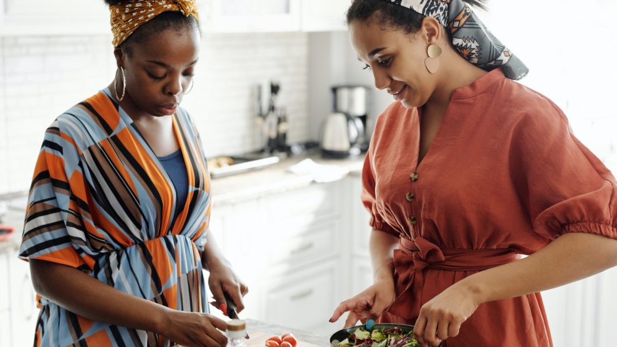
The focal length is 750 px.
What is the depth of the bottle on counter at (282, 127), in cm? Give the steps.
Endpoints: (281, 108), (283, 151)
True size ≈ 25.2 cm
Apparent size = √((283 − 281)² + (151 − 108)²) = 43 px
Distance = focal length × true size ÷ apparent size = 750 × 25.2 ÷ 43 = 439.5 cm
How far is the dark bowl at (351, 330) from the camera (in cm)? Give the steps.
Endpoints: (329, 339), (413, 326)
True size ≈ 16.6 cm
Apparent size = √((413 − 329)² + (339 − 326)²) = 85 px
Distance = focal length × true size ÷ apparent size = 750 × 16.6 ÷ 85 = 146.5 cm
